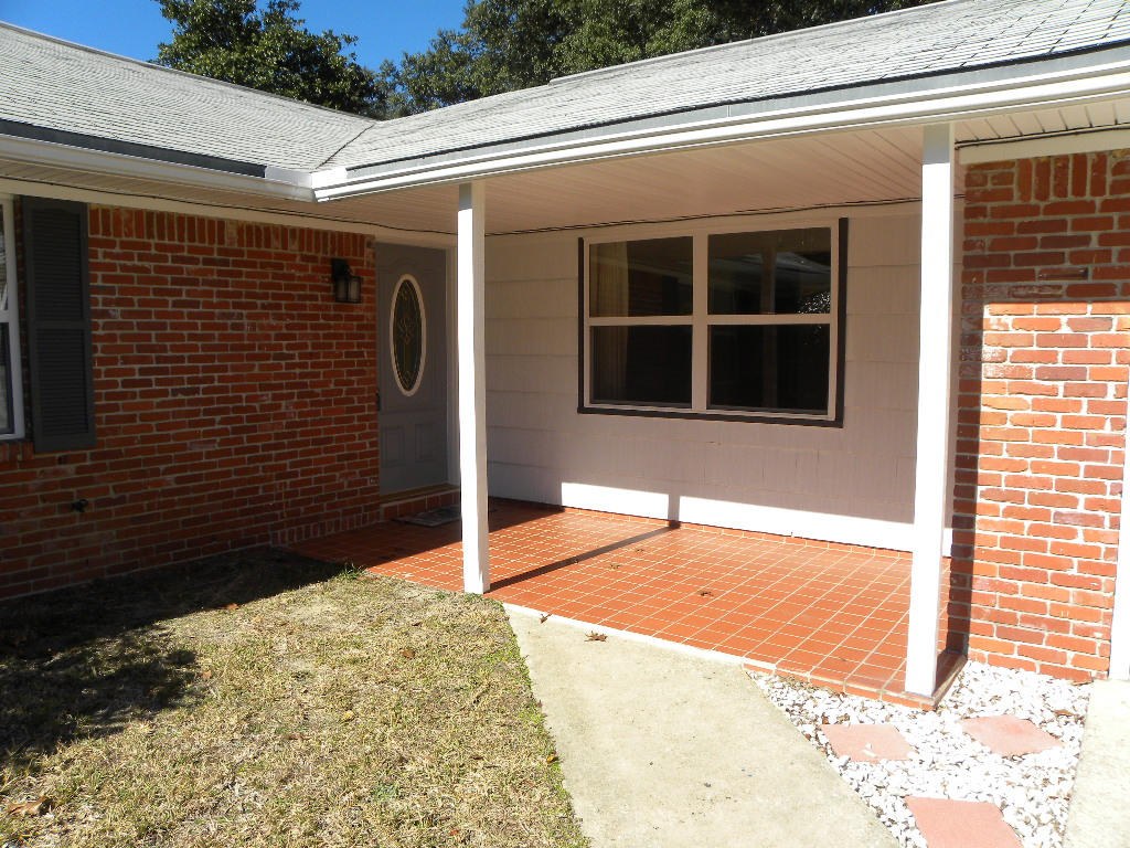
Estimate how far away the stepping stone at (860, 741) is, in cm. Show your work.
Edge pixels: (828, 742), (908, 743)
Real size ≈ 29.8 cm
Size in pixels = √((908 - 828)² + (743 - 742)²) = 80 px
Focal length ≈ 850 px
Distance from the camera = focal length · real size / size in pixels = 850 · 29.8 / 80 = 316.6 cm
